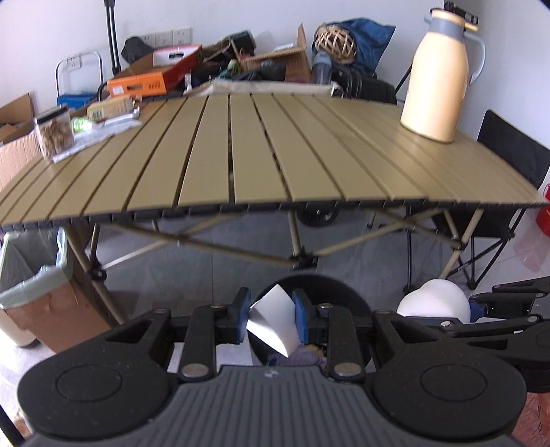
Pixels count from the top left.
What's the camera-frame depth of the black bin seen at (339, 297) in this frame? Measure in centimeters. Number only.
48.3
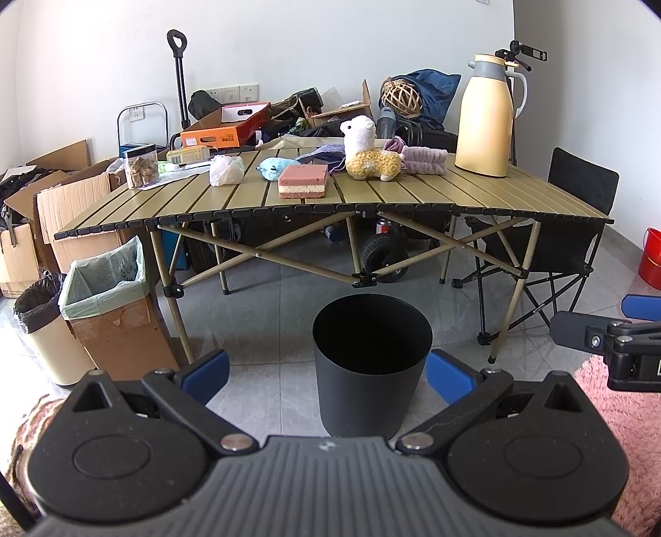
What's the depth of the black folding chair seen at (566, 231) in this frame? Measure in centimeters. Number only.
75.2
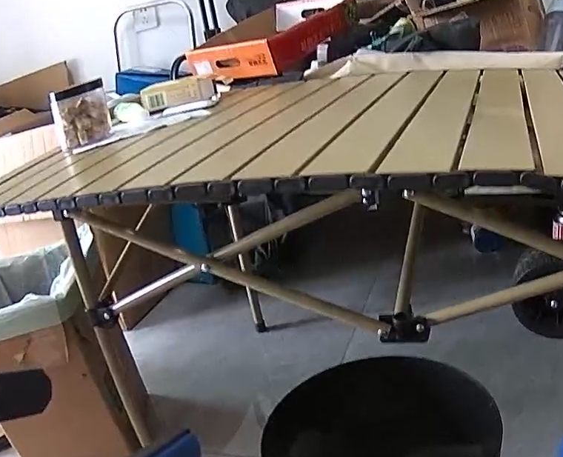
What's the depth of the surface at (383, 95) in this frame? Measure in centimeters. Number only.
70.4
